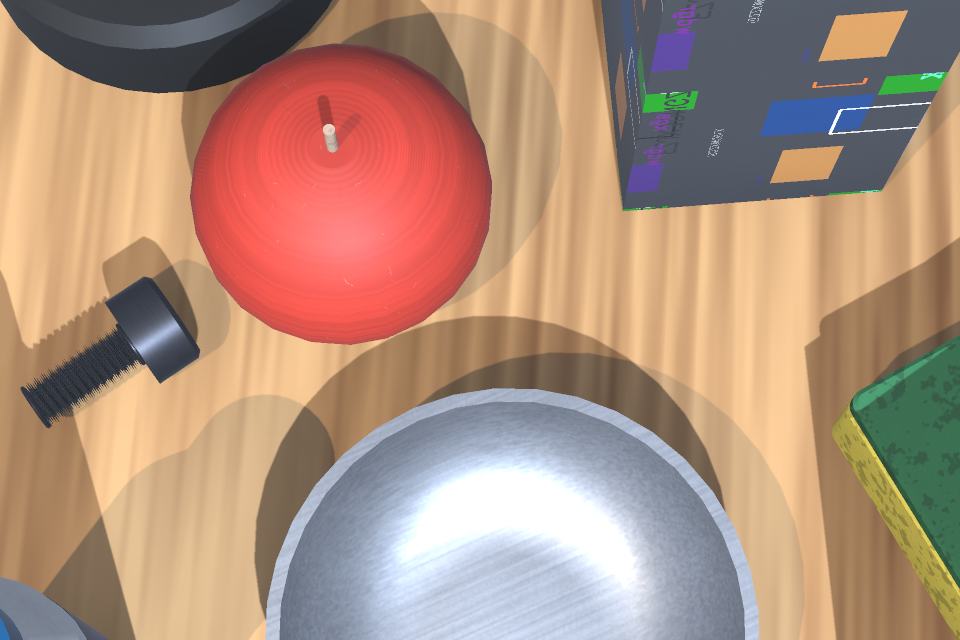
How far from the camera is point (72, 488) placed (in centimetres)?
47.9

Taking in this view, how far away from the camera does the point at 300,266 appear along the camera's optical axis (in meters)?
0.438

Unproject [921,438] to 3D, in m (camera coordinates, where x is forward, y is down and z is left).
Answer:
(0.450, 0.026, -0.096)

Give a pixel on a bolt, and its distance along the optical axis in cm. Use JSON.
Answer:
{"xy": [134, 339], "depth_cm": 46.6}

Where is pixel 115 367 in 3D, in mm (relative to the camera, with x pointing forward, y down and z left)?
(472, 11, 83)

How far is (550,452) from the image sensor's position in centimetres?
46.7

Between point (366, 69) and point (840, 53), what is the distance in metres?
0.103

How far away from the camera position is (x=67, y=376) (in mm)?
470

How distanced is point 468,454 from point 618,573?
0.143ft

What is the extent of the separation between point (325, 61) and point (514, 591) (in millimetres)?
127

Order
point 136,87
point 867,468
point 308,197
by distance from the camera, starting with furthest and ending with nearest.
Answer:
point 136,87
point 867,468
point 308,197

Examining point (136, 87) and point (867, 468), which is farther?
point (136, 87)

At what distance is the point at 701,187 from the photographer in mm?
484

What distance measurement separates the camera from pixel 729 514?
1.566 feet

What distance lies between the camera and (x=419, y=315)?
1.497 feet

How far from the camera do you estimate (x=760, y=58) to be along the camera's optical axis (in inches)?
16.16

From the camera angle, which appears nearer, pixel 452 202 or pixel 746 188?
pixel 452 202

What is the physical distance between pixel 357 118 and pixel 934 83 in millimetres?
122
